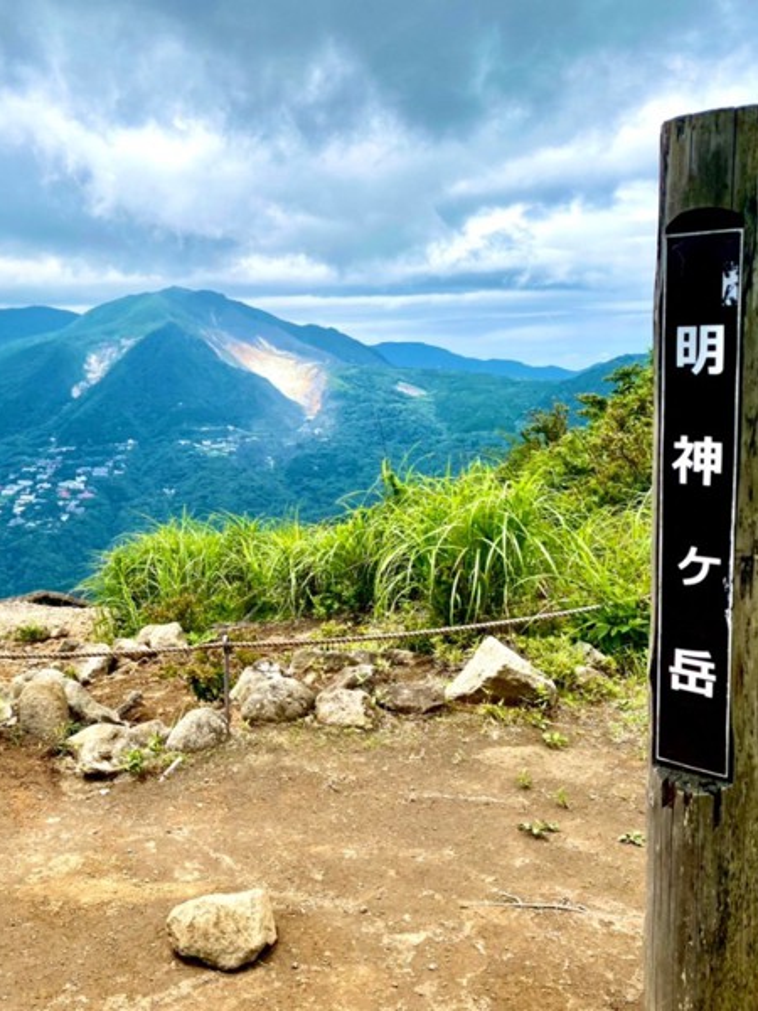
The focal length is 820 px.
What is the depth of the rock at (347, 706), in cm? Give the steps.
Endpoints: (314, 706), (373, 710)
Actual span ≈ 38.7 cm
Span in pixels = √((373 - 314)² + (710 - 706)²) = 59 px
Distance = focal length × actual span / span in pixels = 820 × 38.7 / 59 = 537.9 cm
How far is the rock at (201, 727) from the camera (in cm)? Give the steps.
Endpoints: (164, 743), (227, 722)
Actual span ≈ 41.6 cm
Span in pixels = √((227 - 164)² + (743 - 722)²) = 66 px
Distance = focal length × actual span / span in pixels = 820 × 41.6 / 66 = 516.8 cm
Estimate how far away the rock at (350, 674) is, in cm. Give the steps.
Endpoints: (333, 679), (374, 674)
Actual span ≈ 29.5 cm
Span in pixels = √((374 - 333)² + (679 - 674)²) = 41 px
Distance = focal length × actual span / span in pixels = 820 × 29.5 / 41 = 590.0 cm
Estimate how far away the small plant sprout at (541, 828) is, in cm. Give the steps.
Endpoints: (517, 826), (558, 832)
Actual span ≈ 20.7 cm
Span in pixels = √((558 - 517)² + (832 - 826)²) = 41 px
Distance = focal length × actual span / span in pixels = 820 × 20.7 / 41 = 414.0 cm
